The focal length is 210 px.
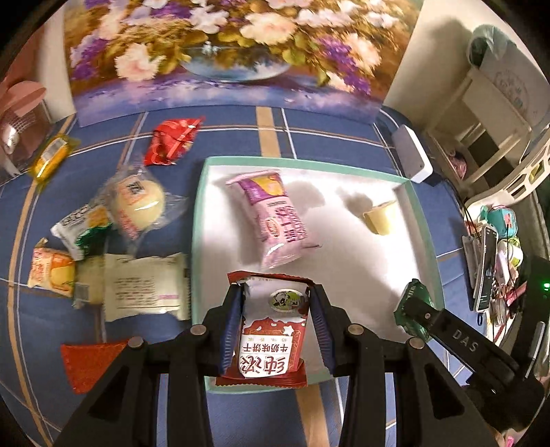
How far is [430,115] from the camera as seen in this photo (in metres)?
0.41

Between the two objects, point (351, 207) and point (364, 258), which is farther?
point (351, 207)

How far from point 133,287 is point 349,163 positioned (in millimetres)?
318

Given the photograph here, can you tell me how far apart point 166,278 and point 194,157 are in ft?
0.52

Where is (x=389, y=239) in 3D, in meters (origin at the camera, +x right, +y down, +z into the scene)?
(0.156, 0.004, 0.253)

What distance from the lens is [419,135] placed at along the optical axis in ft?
1.35

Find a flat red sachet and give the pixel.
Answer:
(89, 364)

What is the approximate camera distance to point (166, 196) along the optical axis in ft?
0.63

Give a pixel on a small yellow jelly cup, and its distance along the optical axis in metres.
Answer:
(379, 216), 0.231 metres

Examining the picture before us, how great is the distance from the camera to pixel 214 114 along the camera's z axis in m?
0.28

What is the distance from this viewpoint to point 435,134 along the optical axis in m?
0.43

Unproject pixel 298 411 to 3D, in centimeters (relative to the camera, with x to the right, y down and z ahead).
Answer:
(2.5, 17.8, 15.8)

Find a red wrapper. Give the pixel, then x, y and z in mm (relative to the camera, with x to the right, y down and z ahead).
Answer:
[170, 141], at (-114, -104, 194)

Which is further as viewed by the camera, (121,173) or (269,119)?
(269,119)

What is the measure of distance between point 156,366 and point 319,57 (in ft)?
1.29

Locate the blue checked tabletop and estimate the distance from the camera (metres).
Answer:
(330, 137), 0.309 metres

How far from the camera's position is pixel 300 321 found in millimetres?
112

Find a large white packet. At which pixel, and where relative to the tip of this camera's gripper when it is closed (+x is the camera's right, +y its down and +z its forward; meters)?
(144, 287), offset (-0.115, 0.011, 0.027)

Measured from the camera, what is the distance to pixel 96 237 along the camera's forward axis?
163mm

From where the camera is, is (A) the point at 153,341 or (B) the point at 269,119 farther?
(B) the point at 269,119

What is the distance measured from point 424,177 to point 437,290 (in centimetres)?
20.0

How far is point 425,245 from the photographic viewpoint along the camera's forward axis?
244 millimetres

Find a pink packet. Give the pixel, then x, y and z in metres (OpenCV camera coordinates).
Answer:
(275, 220), at (0.001, -0.014, 0.190)
